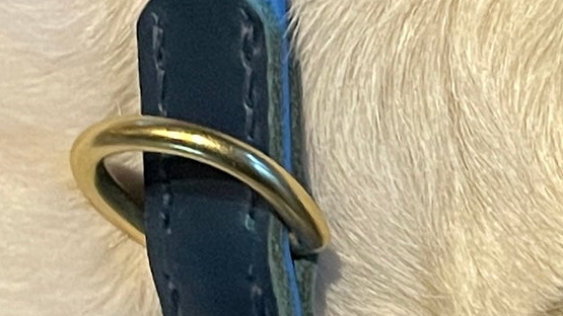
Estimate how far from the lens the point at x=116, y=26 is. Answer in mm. 360 millimetres.
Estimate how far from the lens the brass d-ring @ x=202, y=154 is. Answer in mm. 334 millimetres.
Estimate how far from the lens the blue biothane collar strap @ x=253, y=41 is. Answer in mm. 342 millimetres.
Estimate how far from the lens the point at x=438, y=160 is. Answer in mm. 356 millimetres.
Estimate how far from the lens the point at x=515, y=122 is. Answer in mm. 353 millimetres.
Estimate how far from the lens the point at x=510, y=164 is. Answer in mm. 353 millimetres.
